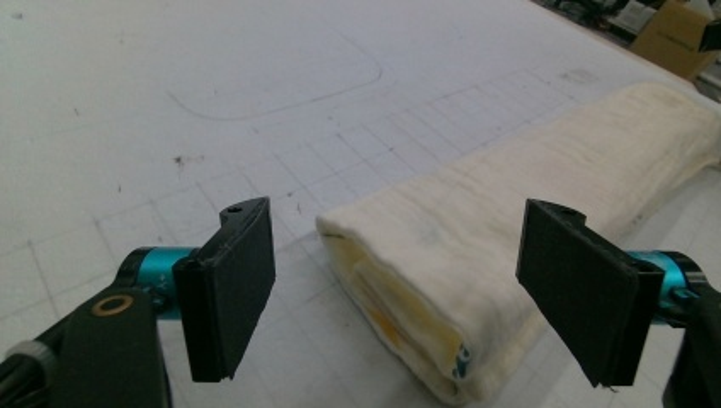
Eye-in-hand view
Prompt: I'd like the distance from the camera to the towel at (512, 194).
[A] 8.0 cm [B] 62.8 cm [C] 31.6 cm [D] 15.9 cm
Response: D

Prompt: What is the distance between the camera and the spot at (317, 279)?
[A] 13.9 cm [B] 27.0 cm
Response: A

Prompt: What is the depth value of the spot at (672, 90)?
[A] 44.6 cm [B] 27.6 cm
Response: B

